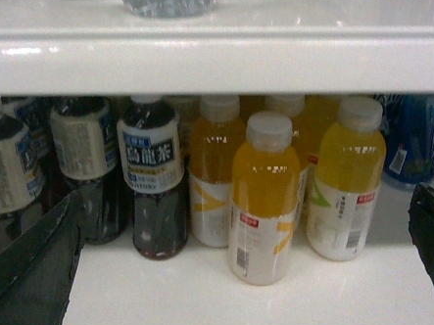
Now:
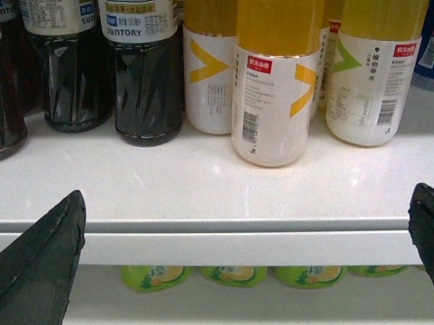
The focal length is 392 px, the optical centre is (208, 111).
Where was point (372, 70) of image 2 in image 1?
[340, 212]
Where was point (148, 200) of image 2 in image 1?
[162, 319]
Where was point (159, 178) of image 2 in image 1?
[169, 296]
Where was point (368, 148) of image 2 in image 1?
[340, 262]
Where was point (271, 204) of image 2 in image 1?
[259, 324]
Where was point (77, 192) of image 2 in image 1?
on the gripper
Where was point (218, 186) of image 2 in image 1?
[217, 305]
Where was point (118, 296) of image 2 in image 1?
out of view
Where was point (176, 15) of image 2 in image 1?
[183, 163]
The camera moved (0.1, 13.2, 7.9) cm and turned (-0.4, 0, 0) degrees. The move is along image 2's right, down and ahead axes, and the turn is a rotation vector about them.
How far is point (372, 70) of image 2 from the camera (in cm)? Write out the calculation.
Same point in image 1: (340, 212)
Lens distortion: small
Without the rotation = (340, 212) rotated by (0.4, 0, 0) degrees = (340, 209)
Shift in y = 209 − 70 = 139 px
Pixels from centre = 209 − 111 = 98 px
Depth = (focal length × move down − pixels from centre × move ahead) ÷ shift = (392 × 13.2 − 98 × 7.9) ÷ 139 = (5174.4 − 774.2) ÷ 139 = 4400.2 ÷ 139 = 31.7 cm
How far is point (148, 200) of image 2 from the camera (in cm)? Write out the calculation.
Same point in image 1: (162, 319)
Lens distortion: small
Without the rotation = (162, 319) rotated by (0.4, 0, 0) degrees = (162, 316)
Shift in y = 316 − 200 = 116 px
Pixels from centre = 316 − 111 = 205 px
Depth = (focal length × move down − pixels from centre × move ahead) ÷ shift = (392 × 13.2 − 205 × 7.9) ÷ 116 = (5174.4 − 1619.5) ÷ 116 = 3554.9 ÷ 116 = 30.6 cm
